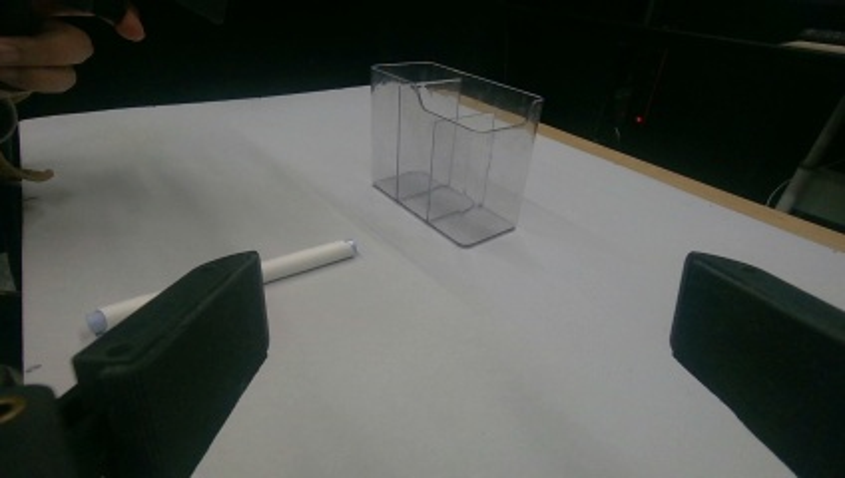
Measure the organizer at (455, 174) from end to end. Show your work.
Actual size ≈ 12.1 cm
Endpoints: (428, 222), (459, 72)
Size in the image = √((459 - 428)² + (222 - 72)²) = 153 px
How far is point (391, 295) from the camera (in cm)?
25.9
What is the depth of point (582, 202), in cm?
39.1
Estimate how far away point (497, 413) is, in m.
0.194
